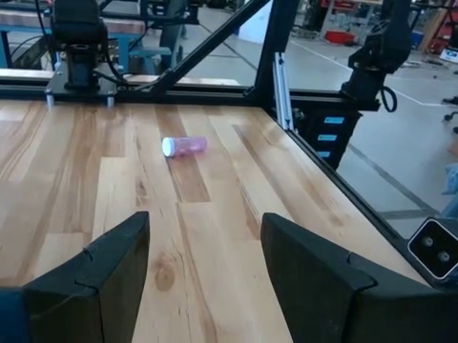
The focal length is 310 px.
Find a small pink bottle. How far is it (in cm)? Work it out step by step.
Pixel: (177, 146)
Opposite edges: (162, 147), (206, 145)
Size in the image = √((206 - 162)² + (147 - 145)²) = 44 px
True size ≈ 6.6 cm
Distance from the camera = focal length · true size / size in the image = 310 · 6.6 / 44 = 46.5 cm
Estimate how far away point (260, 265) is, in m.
0.29
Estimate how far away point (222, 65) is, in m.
3.05
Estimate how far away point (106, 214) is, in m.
0.33
